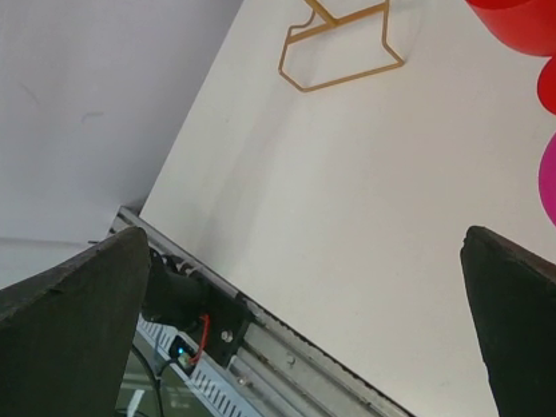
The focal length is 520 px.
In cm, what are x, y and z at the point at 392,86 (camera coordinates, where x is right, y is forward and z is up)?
(12.9, 57.4, 13.8)

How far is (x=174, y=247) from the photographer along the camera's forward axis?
76.9cm

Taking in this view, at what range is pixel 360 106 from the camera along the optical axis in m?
0.600

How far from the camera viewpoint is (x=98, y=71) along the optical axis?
0.825 meters

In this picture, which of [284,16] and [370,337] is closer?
[370,337]

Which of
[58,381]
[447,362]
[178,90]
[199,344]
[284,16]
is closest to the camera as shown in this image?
[58,381]

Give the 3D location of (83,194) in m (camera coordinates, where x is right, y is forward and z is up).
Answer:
(-0.317, 0.871, 0.024)

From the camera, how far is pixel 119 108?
863 mm

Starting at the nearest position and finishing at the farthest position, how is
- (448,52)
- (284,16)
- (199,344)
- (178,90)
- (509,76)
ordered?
(509,76) < (448,52) < (199,344) < (284,16) < (178,90)

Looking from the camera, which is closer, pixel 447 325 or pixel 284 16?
pixel 447 325

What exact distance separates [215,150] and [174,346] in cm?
28.0

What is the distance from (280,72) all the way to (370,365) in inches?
15.64

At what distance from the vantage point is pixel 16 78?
761 mm

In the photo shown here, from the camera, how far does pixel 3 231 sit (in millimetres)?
817

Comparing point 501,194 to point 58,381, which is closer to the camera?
point 58,381

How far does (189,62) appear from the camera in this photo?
90.7 centimetres

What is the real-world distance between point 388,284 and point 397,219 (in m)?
0.064

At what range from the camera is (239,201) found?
2.294ft

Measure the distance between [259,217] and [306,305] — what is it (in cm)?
14.4

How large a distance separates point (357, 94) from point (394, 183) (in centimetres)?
13.7

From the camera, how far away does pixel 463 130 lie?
0.493 m

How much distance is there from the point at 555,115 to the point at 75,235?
29.20 inches

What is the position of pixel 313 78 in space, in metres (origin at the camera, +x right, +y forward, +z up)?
(0.047, 0.675, 0.171)
